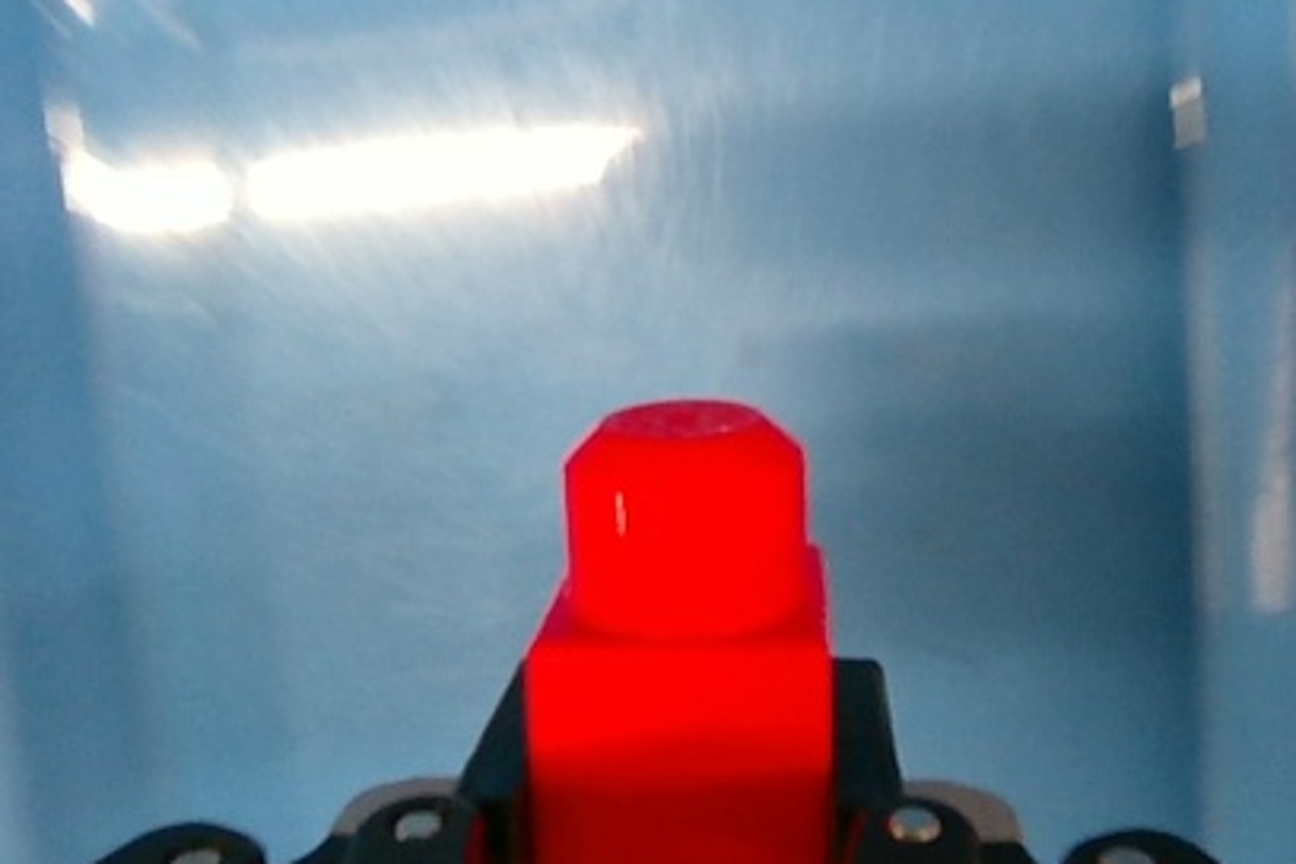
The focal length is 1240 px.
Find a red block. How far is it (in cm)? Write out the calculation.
Pixel: (681, 665)
Opposite edges: (528, 687), (830, 687)
Size in pixels = 830 - 528 = 302 px
True size ~ 2.9 cm
Distance = focal length * true size / size in pixels = 1240 * 2.9 / 302 = 11.9 cm
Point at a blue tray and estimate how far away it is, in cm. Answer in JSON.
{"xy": [900, 77], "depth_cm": 23.2}
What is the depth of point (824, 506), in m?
0.241
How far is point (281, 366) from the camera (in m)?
0.239
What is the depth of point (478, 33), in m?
0.231
